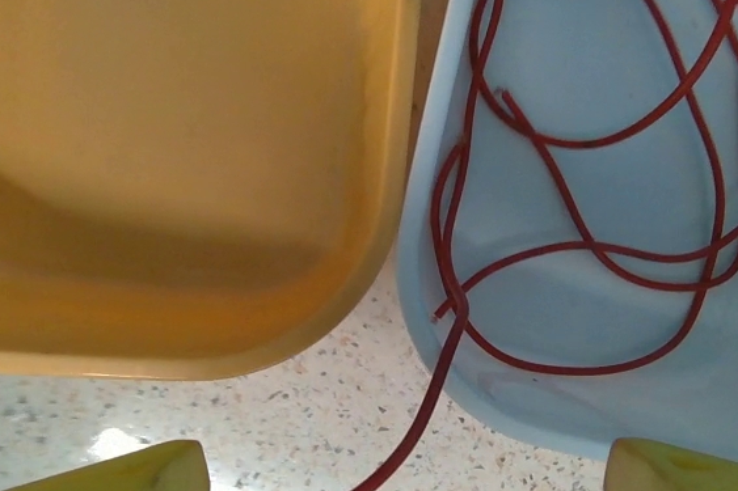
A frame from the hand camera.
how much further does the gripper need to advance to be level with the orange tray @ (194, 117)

Roughly 11.7 centimeters.

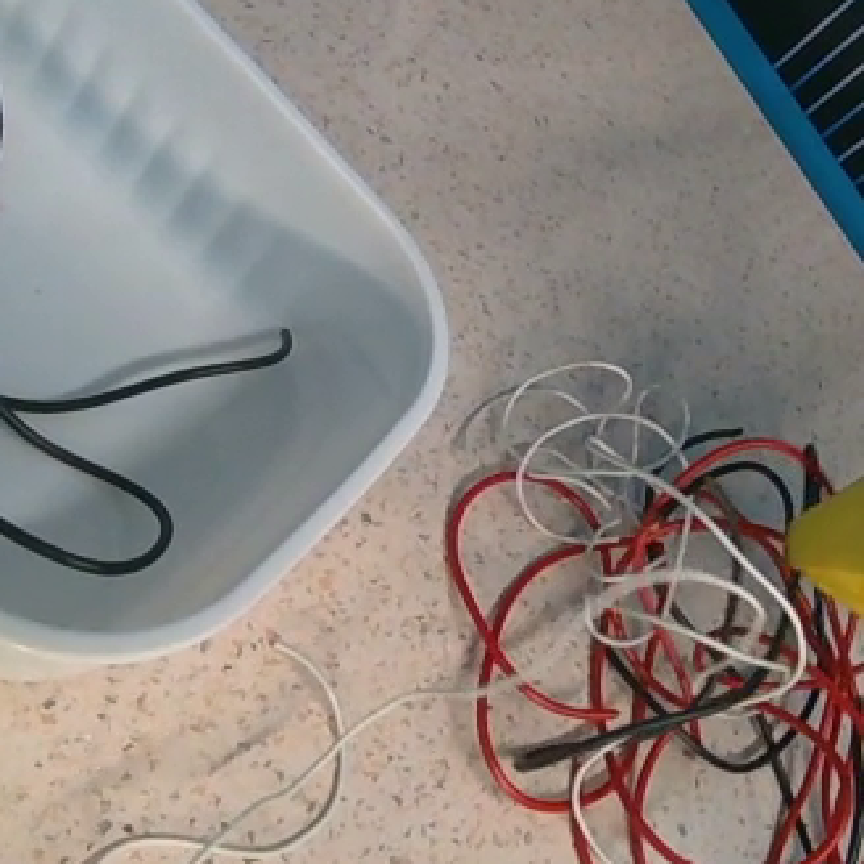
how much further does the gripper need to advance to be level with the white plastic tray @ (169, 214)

Roughly 24.2 centimeters.

